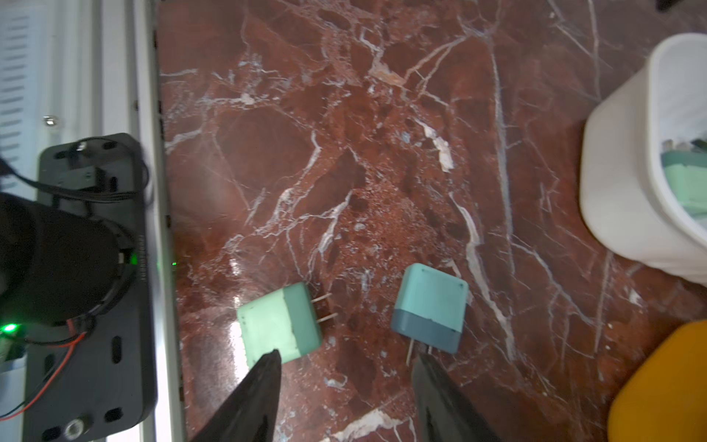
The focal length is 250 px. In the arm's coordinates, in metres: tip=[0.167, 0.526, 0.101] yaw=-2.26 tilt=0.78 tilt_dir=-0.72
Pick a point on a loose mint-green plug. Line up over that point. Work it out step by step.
Loose mint-green plug: pixel (280, 325)
Where the gripper would land: (342, 338)
Gap right in the image ~ -0.040 m
Gap up in the image ~ 0.009 m
Image right, in the arm's axes = (cos(yaw), sin(yaw)) = (cos(-2.26), sin(-2.26)) = (-0.636, -0.772)
Image up, in the arm's axes = (-sin(yaw), cos(yaw)) = (0.772, -0.636)
Move = gap right * image right + gap up * image up = -0.040 * (-0.636, -0.772) + 0.009 * (0.772, -0.636) = (0.032, 0.025) m
New position = tip + move = (0.167, 0.526) + (0.032, 0.025) = (0.199, 0.551) m
Length of the move = sqrt(0.032**2 + 0.025**2) = 0.041 m
Lined up before the move (within 0.02 m)? 0.041 >= 0.02, so no
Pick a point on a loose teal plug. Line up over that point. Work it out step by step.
Loose teal plug: pixel (430, 310)
Where the gripper would land: (342, 338)
Gap right in the image ~ 0.056 m
Gap up in the image ~ 0.018 m
Image right, in the arm's axes = (cos(yaw), sin(yaw)) = (cos(-2.26), sin(-2.26)) = (-0.636, -0.772)
Image up, in the arm's axes = (-sin(yaw), cos(yaw)) = (0.772, -0.636)
Move = gap right * image right + gap up * image up = 0.056 * (-0.636, -0.772) + 0.018 * (0.772, -0.636) = (-0.022, -0.055) m
New position = tip + move = (0.167, 0.526) + (-0.022, -0.055) = (0.145, 0.471) m
Length of the move = sqrt((-0.022)**2 + (-0.055)**2) = 0.059 m
Lined up before the move (within 0.02 m)? 0.059 >= 0.02, so no
